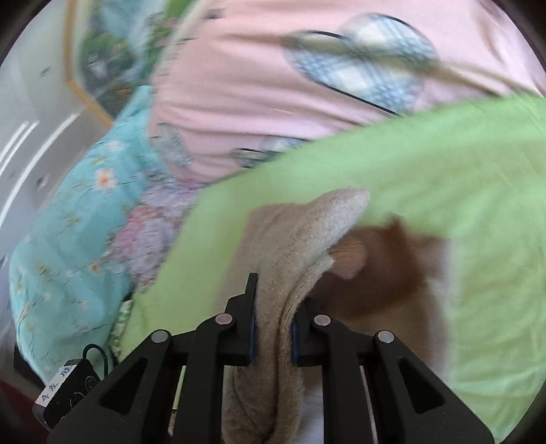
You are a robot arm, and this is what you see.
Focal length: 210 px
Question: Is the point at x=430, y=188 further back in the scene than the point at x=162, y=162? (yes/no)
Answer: no

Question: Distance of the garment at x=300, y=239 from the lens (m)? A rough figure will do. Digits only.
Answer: 0.11

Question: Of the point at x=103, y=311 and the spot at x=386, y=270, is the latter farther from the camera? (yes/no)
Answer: no

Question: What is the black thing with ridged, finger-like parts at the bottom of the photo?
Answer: a robot gripper

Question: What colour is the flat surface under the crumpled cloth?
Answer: The surface is light green.

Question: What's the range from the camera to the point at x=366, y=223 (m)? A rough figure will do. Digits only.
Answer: 0.24

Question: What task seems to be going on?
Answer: The gripper seems to be picking up or handling a crumpled piece of cloth.

